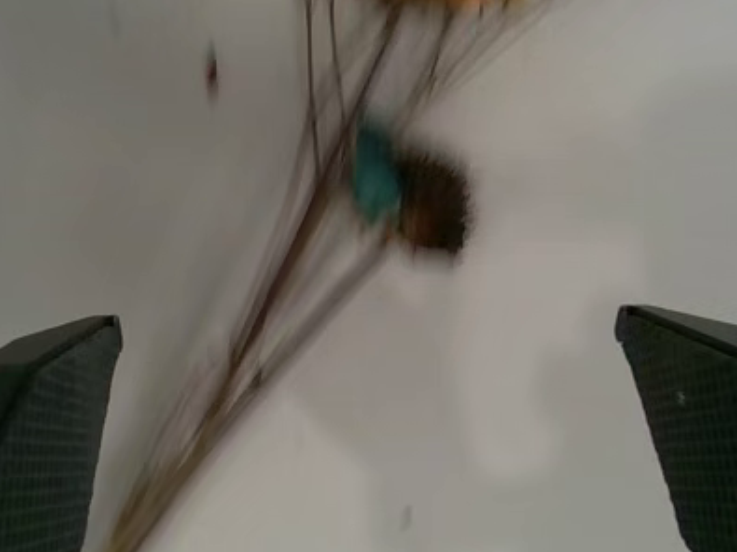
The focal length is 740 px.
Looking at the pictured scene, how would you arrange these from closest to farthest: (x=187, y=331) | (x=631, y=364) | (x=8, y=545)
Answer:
(x=8, y=545) < (x=631, y=364) < (x=187, y=331)

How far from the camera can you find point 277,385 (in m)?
0.185

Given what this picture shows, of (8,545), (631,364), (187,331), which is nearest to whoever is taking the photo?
(8,545)

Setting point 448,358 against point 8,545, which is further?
point 448,358

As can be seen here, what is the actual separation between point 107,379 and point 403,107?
0.127 metres

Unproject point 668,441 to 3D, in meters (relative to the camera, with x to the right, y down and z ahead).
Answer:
(0.038, 0.021, 0.096)

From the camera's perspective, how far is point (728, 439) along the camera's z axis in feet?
0.270

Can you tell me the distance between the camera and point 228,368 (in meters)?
0.183

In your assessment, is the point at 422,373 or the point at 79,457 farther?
the point at 422,373

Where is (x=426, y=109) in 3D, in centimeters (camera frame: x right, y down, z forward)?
(1.5, -4.5, 20.1)

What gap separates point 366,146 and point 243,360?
0.065 meters

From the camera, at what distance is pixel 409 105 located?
0.200 meters

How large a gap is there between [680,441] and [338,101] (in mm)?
133

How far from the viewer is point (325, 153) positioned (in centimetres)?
19.5

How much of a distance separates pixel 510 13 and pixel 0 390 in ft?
0.580

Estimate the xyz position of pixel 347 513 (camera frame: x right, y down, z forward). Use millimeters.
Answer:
(-5, 59, 184)

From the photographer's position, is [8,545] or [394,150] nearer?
[8,545]

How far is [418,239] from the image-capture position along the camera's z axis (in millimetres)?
196

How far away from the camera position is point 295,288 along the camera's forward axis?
189mm

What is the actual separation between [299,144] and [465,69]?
50mm

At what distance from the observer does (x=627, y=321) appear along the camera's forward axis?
105 mm

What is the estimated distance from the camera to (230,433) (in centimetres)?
18.0

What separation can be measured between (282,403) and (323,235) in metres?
0.044
